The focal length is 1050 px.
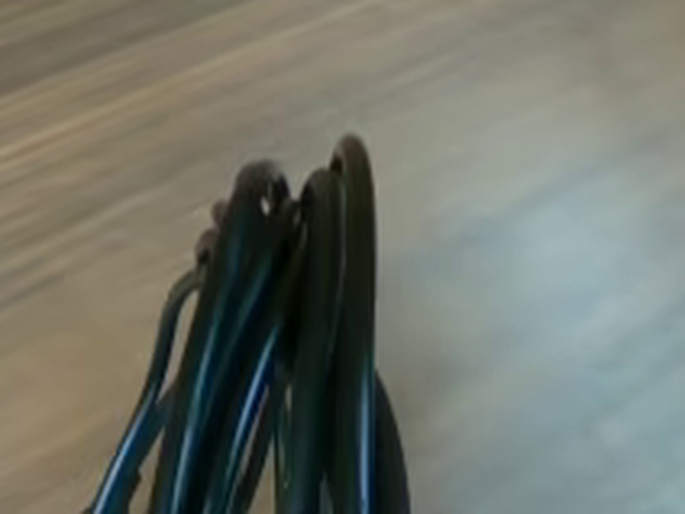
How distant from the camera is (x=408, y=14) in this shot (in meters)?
0.348

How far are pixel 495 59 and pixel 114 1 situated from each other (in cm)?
13.0

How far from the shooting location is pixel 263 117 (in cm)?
32.0

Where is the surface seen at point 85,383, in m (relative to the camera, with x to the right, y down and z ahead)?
(-0.068, 0.033, 0.284)

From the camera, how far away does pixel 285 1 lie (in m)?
0.332

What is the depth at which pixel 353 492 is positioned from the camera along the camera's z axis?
0.312 ft

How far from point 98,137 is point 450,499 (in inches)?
5.85

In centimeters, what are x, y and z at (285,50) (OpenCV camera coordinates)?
(-1.8, -6.5, 32.8)

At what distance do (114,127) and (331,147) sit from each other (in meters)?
0.066

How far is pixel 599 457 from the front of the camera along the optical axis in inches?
13.36

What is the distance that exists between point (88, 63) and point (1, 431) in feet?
0.348

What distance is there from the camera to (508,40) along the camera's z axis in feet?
1.187

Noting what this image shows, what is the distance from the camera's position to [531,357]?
1.109 feet

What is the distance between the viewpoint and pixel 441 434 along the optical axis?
321mm

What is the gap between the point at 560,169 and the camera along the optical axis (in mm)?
358

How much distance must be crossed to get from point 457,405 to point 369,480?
23.2 cm

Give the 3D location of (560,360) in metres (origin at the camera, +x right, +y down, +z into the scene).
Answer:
(0.071, 0.033, 0.342)
